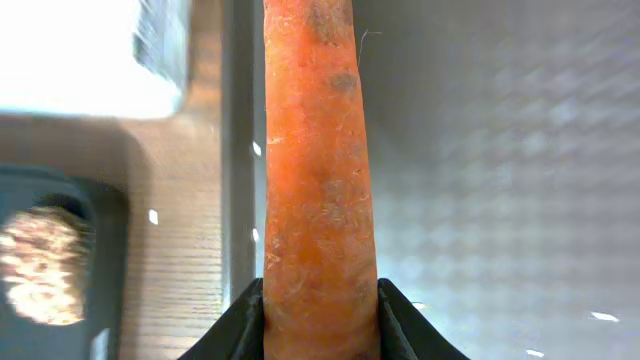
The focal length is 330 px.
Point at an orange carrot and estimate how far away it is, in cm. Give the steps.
Pixel: (318, 170)
Edge pixels: (267, 180), (369, 180)
Apparent size = 369 − 267 = 102 px
True size ≈ 2.8 cm
Depth = focal length × true size ÷ apparent size = 330 × 2.8 ÷ 102 = 9.1 cm
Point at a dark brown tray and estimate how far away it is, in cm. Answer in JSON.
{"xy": [500, 150], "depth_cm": 18.8}
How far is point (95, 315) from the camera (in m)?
0.18
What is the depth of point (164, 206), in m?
0.19
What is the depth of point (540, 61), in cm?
18.8
